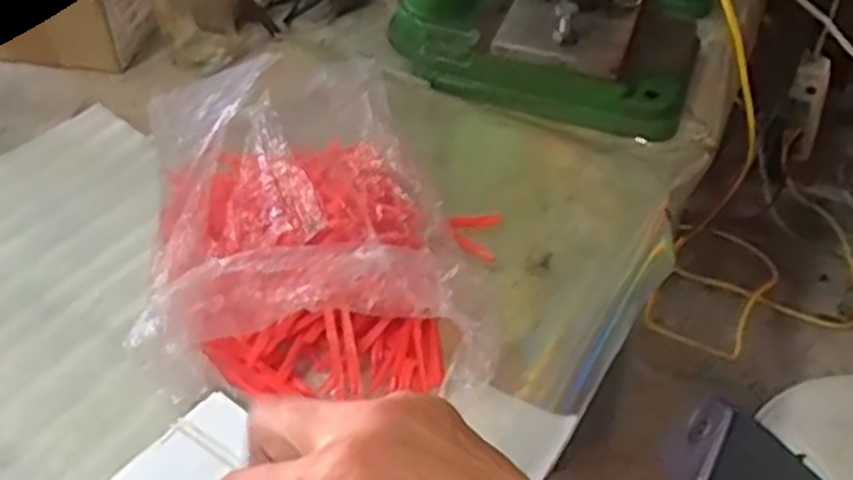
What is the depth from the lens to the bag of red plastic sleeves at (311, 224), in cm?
43.5
